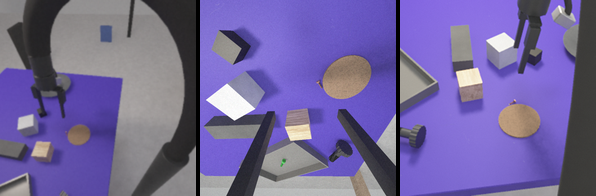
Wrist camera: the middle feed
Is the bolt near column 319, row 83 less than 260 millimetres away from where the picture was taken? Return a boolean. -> true
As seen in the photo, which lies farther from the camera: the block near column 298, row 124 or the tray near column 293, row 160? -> the tray
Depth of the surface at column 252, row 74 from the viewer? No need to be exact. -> about 0.20 metres
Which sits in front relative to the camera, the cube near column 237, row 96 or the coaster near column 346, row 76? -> the cube
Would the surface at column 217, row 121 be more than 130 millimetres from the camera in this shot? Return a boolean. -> true
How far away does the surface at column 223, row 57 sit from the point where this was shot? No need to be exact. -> about 0.15 metres
